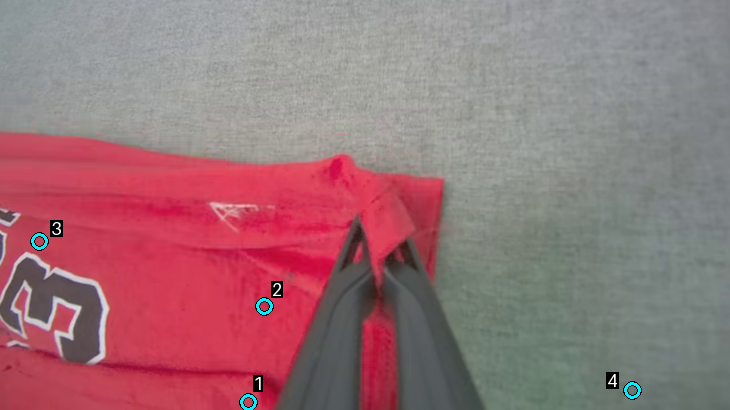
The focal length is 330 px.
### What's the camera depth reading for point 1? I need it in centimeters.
About 11.5 cm

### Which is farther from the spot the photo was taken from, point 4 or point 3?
Point 3

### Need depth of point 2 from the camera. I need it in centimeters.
About 12.4 cm

